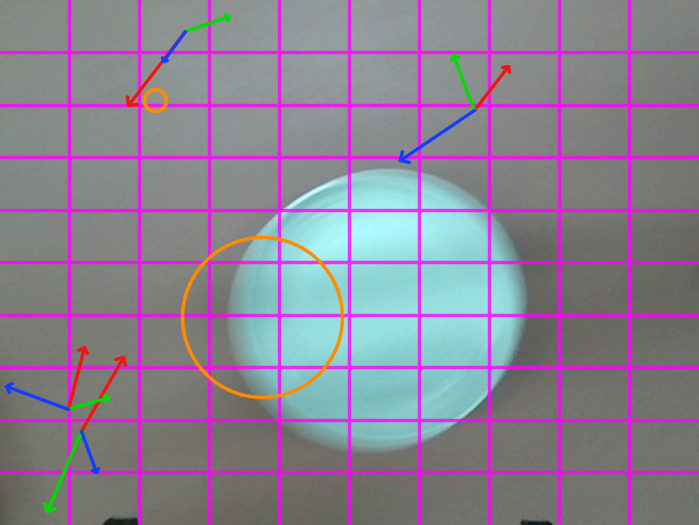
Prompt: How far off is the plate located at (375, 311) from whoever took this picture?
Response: 46.8 cm

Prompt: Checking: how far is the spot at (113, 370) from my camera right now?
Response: 48.3 cm

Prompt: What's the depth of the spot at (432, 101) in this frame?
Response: 44.7 cm

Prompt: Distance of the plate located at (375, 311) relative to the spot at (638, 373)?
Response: 20.8 cm

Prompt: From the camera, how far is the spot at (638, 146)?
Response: 44.9 cm

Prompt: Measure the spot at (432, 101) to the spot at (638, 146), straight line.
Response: 15.0 cm

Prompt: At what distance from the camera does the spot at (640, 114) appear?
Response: 44.5 cm

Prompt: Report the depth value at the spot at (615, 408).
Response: 48.2 cm

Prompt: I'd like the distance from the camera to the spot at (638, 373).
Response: 47.7 cm

